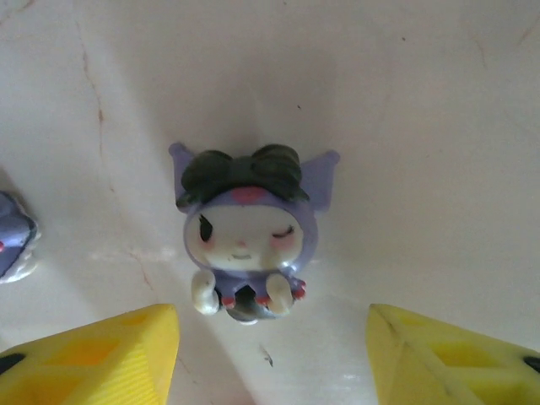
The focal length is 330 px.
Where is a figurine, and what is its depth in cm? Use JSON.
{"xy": [19, 234], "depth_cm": 10.5}
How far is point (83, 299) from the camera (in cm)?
12.3
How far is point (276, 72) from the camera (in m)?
0.10
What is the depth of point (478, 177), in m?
0.10
